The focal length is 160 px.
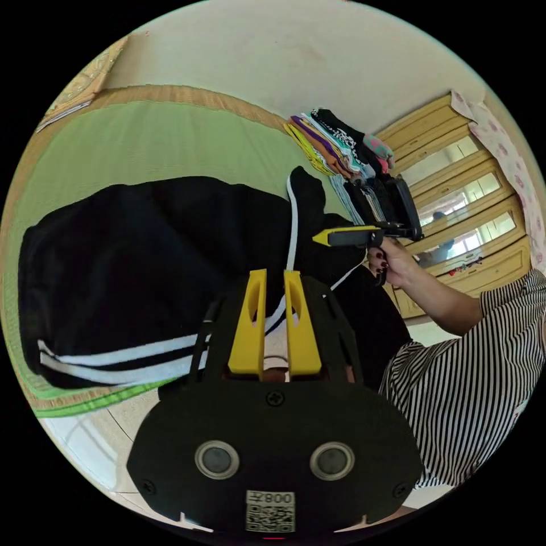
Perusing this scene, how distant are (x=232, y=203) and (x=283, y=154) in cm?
49.9

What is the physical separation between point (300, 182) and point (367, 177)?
897 mm

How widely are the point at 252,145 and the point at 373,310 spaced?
0.707 meters

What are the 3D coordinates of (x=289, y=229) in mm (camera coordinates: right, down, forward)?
(35, -113, 360)

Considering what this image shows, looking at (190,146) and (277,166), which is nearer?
(190,146)

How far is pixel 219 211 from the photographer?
25.0 cm

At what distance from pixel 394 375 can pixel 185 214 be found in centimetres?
53.8

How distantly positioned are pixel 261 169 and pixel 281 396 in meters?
0.543

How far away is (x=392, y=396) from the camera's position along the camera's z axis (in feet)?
0.729

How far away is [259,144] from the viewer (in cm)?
47.9

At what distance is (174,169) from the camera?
0.259 meters

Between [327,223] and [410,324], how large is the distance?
5.991ft

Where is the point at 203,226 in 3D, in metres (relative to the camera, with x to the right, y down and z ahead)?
(-0.115, -0.084, 0.234)

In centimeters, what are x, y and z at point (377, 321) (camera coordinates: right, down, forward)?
(32.5, 13.7, 43.4)

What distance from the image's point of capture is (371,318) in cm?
44.8

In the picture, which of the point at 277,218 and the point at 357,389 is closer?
the point at 357,389

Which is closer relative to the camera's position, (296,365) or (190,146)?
(296,365)

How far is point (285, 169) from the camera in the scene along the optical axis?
1.703ft

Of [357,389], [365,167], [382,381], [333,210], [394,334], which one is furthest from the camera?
[365,167]

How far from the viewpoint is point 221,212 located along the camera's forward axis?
252mm

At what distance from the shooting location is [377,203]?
1.004 meters

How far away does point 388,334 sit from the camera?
1.309 feet

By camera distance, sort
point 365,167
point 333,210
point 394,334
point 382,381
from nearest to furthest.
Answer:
point 382,381 < point 394,334 < point 333,210 < point 365,167
